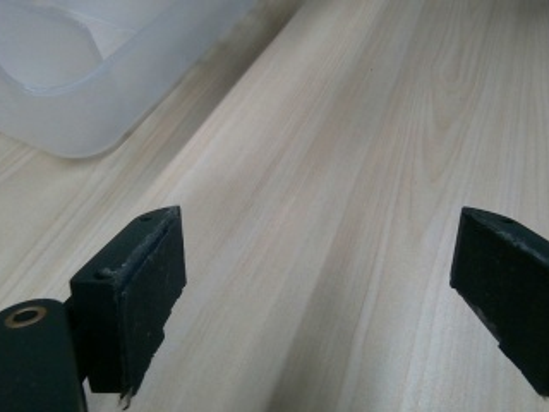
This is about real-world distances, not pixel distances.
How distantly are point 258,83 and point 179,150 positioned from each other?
0.072 metres

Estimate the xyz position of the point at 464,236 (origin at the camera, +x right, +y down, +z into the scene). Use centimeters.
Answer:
(4.8, 0.8, 9.2)

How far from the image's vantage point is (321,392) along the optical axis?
0.139m

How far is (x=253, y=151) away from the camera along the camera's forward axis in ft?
0.670

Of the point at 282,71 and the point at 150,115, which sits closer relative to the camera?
the point at 150,115

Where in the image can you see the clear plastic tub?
(69, 78)

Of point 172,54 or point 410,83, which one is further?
point 410,83

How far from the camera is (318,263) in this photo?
0.553 feet

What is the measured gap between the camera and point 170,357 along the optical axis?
0.143 meters

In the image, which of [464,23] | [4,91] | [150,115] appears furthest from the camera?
[464,23]

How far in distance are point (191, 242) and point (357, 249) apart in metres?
0.077

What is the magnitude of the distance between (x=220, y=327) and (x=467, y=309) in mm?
106

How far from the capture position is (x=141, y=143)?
203 mm

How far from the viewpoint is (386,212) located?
18.6cm

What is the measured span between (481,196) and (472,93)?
8.8 cm

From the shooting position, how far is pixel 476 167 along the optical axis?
0.676ft

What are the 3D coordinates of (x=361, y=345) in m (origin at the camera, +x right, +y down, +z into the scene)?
(0.035, 0.056, 0.149)

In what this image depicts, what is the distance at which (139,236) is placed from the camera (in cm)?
7.0
